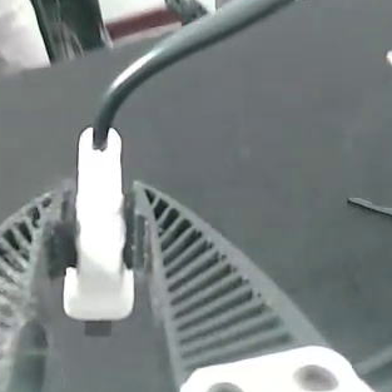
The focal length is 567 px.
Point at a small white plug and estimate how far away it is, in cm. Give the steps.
Position in the image: (100, 254)
Edges: (98, 149), (98, 321)
Size in pixels = 321 - 149 = 172 px
True size: about 4.1 cm
Depth = focal length * true size / size in pixels = 567 * 4.1 / 172 = 13.5 cm
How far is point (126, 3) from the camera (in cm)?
158.5
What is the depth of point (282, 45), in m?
0.42
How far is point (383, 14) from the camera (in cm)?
43.3
